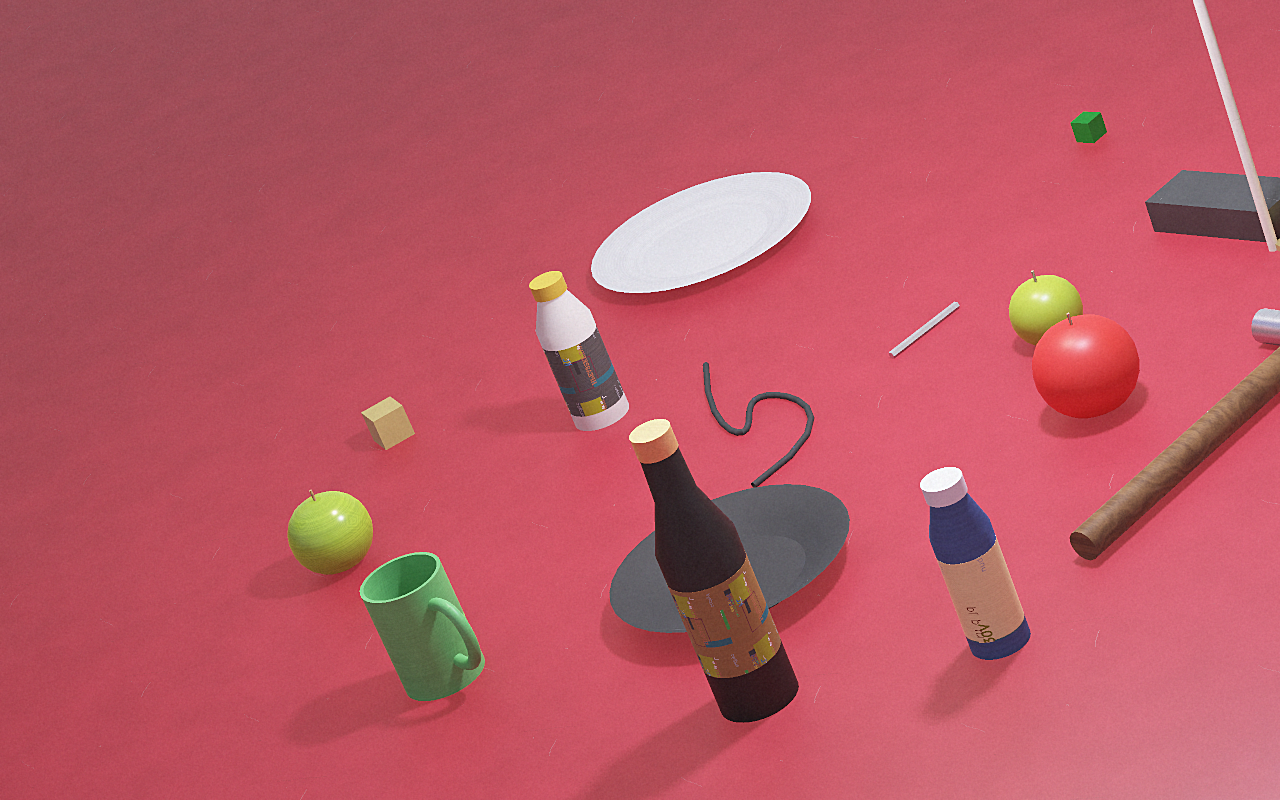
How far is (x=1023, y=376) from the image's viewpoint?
2.598m

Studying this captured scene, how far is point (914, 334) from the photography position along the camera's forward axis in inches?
106.94

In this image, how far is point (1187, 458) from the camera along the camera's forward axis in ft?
7.752

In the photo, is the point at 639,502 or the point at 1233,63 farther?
the point at 1233,63

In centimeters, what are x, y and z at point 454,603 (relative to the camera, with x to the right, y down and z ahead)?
(-14.3, 15.6, 247.7)

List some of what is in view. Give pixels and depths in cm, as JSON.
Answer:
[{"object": "plate", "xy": [701, 232], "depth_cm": 306.1}, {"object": "mug", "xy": [422, 626], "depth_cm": 245.7}]

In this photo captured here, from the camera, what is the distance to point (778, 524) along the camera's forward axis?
99.03 inches

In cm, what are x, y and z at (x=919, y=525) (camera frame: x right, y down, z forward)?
(21.3, 9.6, 245.3)

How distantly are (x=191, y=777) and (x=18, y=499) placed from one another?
2.183 ft

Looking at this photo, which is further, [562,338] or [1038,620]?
[562,338]

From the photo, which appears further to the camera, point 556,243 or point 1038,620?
point 556,243

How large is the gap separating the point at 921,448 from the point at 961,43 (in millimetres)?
803

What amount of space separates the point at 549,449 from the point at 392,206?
700 mm

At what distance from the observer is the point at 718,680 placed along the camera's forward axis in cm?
229.0

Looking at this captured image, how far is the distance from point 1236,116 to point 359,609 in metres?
0.817

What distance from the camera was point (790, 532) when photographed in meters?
2.502

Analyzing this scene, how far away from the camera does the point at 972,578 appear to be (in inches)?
87.63

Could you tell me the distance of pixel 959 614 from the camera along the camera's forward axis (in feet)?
7.392
